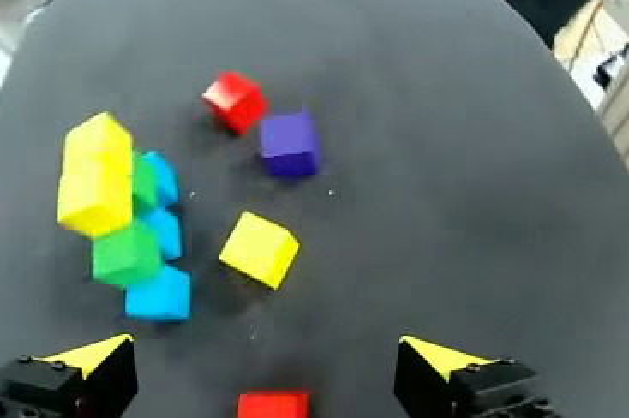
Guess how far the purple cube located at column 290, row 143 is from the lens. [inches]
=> Looks like 8.6 inches.
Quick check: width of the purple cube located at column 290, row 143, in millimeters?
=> About 35 millimeters, judging by the image.
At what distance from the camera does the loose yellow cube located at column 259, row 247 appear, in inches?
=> That's 7.8 inches.
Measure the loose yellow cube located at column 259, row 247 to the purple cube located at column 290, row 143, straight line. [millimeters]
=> The distance is about 67 millimeters.
